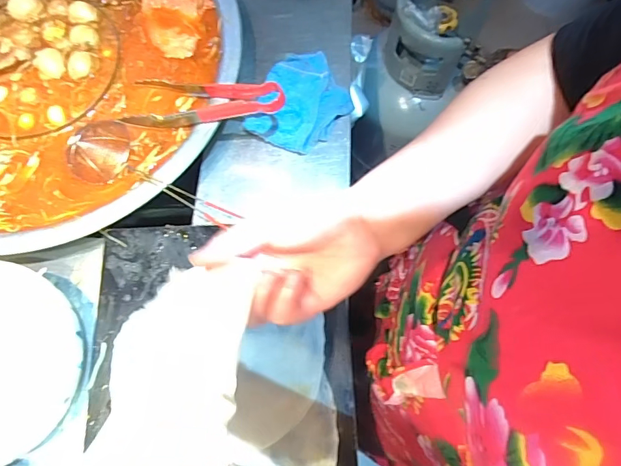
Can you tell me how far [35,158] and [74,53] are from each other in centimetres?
16.3

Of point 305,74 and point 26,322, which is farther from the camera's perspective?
point 305,74

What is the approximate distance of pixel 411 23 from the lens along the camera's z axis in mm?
821

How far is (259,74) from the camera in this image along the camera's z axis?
2.159 feet

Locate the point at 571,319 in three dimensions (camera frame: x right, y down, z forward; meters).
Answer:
(0.122, 0.040, 0.211)

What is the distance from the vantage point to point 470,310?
0.315 m

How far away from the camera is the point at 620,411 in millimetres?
183

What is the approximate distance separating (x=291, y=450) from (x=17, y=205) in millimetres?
450

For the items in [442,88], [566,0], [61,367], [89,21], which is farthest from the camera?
[566,0]

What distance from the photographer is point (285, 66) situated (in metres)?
0.641

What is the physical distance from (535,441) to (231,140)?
518 millimetres

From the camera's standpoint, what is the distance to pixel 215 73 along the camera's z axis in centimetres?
60.9

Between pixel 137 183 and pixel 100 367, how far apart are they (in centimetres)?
22.4

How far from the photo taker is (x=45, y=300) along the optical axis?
48.5 cm

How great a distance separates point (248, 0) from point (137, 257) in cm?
44.2

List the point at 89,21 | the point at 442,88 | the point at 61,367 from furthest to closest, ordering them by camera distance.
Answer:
the point at 442,88
the point at 89,21
the point at 61,367

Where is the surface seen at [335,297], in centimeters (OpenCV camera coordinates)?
(1.7, 4.5, 30.7)

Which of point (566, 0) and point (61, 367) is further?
point (566, 0)

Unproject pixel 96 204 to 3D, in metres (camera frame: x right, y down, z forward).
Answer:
(-0.274, -0.036, 0.547)

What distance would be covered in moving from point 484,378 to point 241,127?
47.7cm

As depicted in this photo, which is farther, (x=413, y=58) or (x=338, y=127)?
(x=413, y=58)

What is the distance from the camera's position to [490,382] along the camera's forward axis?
24.4cm

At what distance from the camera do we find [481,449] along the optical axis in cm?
25.5
